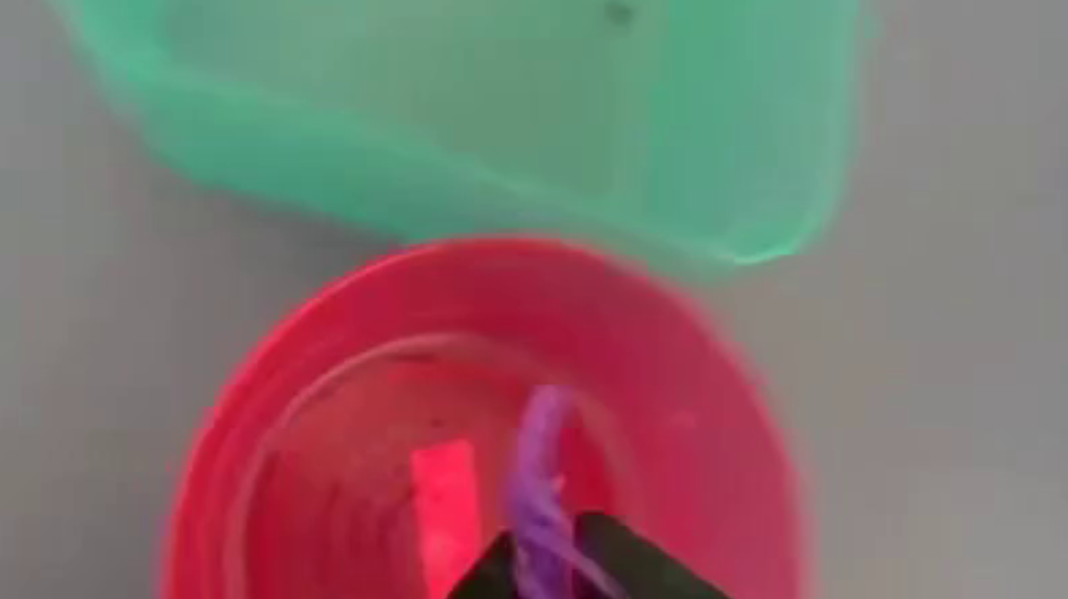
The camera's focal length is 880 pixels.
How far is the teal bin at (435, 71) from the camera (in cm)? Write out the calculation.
Real size ≈ 16.0 cm
Opposite edges: (107, 90), (849, 90)
Size in the image = 849 − 107 = 742 px
Distance from the camera = focal length × real size ÷ size in the image = 880 × 16.0 ÷ 742 = 19.0 cm
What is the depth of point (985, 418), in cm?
24.8
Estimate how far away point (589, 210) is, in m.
0.21
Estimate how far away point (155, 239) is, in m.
0.18
